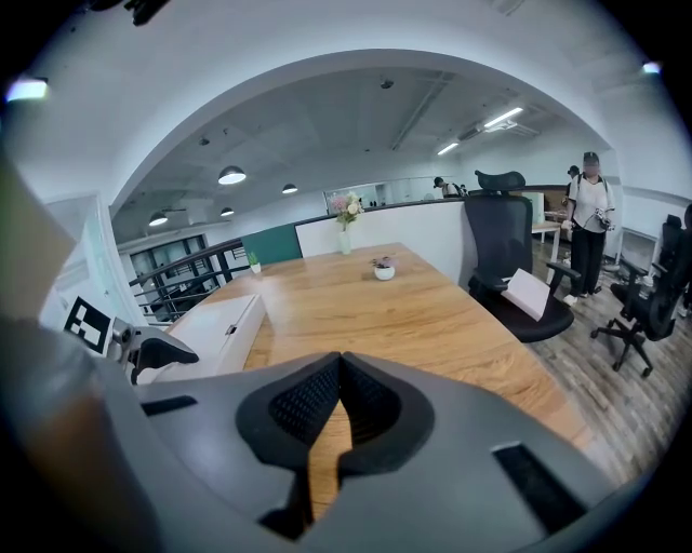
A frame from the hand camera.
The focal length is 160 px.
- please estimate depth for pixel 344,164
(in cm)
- 511 cm.
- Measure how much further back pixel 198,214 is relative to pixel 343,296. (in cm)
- 351 cm.
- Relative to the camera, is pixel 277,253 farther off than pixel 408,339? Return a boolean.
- True
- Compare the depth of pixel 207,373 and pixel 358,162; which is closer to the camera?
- Pixel 207,373.
